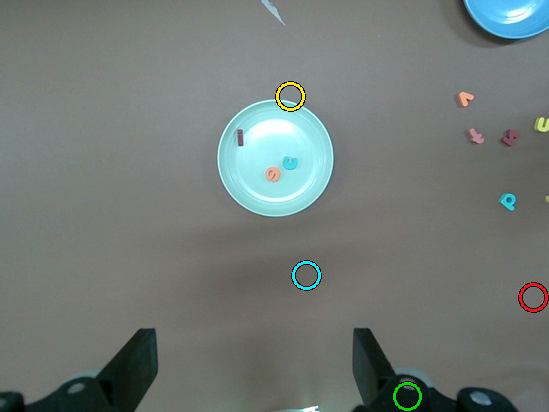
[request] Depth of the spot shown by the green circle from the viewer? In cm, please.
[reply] 9.8 cm or so.
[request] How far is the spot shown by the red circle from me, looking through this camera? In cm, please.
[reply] Close to 65.5 cm.
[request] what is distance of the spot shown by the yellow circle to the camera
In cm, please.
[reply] Approximately 57.2 cm.
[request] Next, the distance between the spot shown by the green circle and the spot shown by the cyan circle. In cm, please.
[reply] Approximately 53.9 cm.
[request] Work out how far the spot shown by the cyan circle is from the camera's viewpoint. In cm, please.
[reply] About 63.2 cm.
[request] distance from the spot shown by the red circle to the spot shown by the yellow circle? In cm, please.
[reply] roughly 61.6 cm
